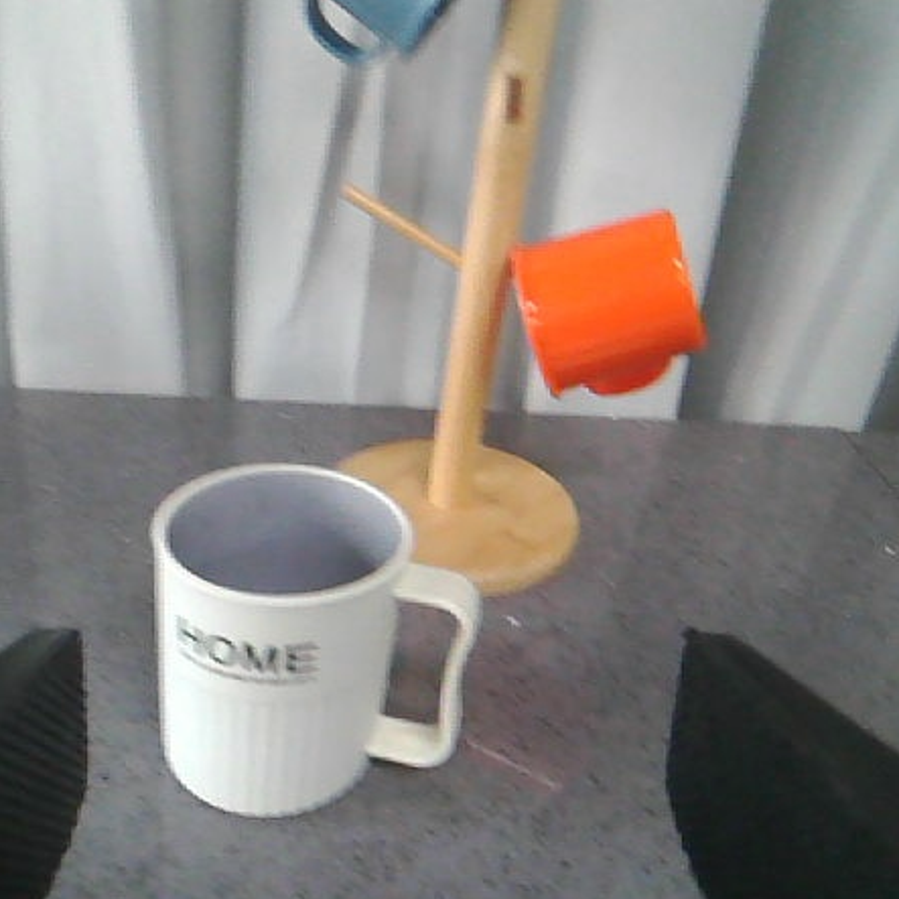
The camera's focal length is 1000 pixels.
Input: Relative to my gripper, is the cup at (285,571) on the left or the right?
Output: Left, no doubt.
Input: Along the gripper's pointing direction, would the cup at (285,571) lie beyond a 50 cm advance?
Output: No
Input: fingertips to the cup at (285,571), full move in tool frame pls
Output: The gripper should go 4.0 cm to the left, 10.0 cm down and 24.0 cm forward.
